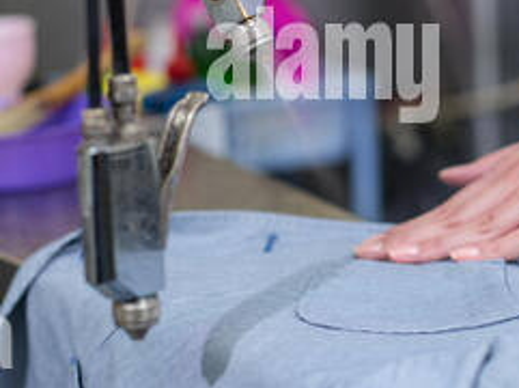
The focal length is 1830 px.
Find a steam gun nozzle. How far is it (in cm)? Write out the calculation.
Pixel: (130, 201)
Edges: (125, 330), (134, 78)
Span in the image = √((134 - 125)² + (330 - 78)²) = 252 px
Actual span ≈ 11.5 cm
Depth = focal length · actual span / span in the image = 1830 · 11.5 / 252 = 83.5 cm
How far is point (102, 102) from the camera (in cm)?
86.0
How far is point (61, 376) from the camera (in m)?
1.042
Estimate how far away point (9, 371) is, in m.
1.076
